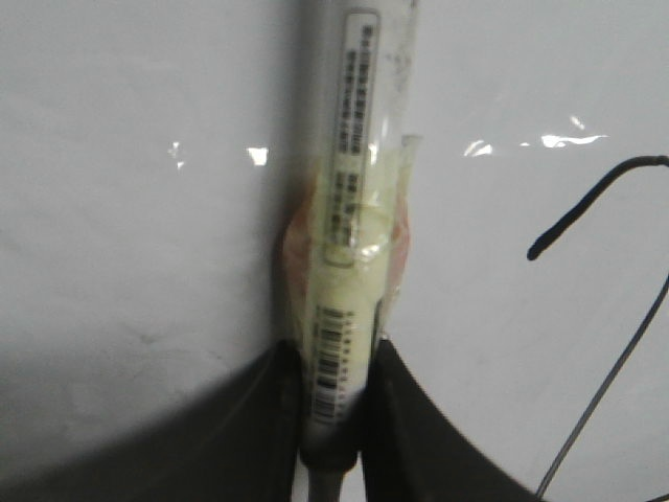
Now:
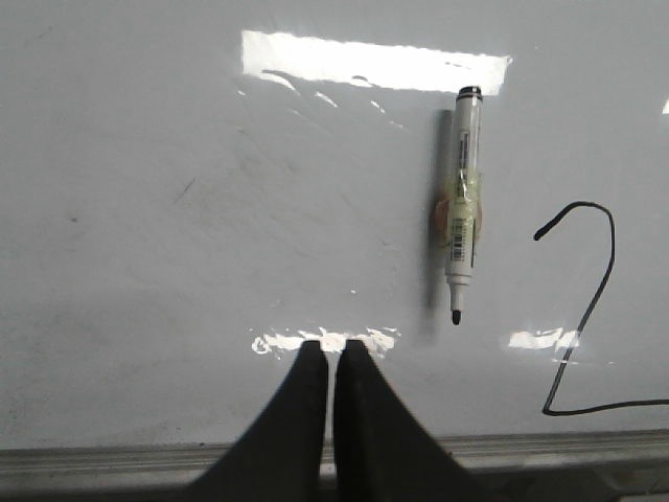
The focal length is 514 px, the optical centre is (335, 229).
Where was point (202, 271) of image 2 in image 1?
out of view
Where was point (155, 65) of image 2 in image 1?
out of view
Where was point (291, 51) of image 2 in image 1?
out of view
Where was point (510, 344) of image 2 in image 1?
hidden
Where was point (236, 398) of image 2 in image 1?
out of view
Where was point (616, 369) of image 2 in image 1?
[637, 455]
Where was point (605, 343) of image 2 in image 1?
[630, 421]
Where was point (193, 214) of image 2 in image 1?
out of view
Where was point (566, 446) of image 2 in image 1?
out of view
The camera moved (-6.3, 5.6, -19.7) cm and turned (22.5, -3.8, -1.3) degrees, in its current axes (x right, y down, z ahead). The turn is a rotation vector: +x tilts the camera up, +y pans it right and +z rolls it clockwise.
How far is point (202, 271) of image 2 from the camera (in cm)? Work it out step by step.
Match in image 1: out of view, so can't triangulate
Depth by eye ≈ 26.1 cm
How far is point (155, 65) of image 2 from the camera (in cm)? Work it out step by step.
Match in image 1: out of view, so can't triangulate
Depth by eye ≈ 26.2 cm
